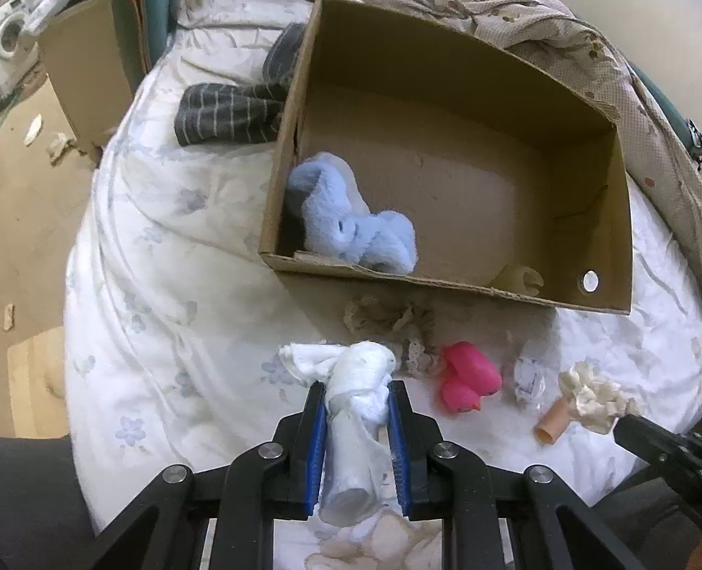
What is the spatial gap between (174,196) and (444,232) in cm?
23.4

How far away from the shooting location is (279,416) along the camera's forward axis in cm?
18.9

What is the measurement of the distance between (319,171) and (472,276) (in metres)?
0.160

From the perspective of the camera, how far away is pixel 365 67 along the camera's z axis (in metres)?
0.222

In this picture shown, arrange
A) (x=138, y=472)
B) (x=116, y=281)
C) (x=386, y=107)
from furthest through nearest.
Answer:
(x=386, y=107) > (x=116, y=281) > (x=138, y=472)

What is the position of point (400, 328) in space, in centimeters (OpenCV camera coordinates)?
(3.5, 3.1, 22.3)

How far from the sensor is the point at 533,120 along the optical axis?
24.4 cm

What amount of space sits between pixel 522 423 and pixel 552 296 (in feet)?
0.436

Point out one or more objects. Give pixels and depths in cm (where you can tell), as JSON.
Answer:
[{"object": "cardboard box", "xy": [609, 172], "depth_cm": 21.3}, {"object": "dark striped garment", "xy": [229, 112], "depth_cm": 26.1}, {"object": "small clear packet", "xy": [529, 379]}, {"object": "rolled white cloth", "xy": [355, 410], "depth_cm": 9.6}, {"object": "pink toy", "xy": [469, 379], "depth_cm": 20.0}, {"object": "patterned blanket", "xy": [542, 17]}]

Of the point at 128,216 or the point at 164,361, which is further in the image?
the point at 128,216

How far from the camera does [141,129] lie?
260mm

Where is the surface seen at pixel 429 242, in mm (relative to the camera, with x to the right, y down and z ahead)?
(65, -36, 258)

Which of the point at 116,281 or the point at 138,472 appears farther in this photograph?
the point at 116,281

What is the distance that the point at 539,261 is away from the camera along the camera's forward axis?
283 millimetres

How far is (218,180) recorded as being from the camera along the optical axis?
25.3cm

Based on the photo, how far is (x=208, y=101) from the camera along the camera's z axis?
0.262 metres

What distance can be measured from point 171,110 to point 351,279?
0.286 metres

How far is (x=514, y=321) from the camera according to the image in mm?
261
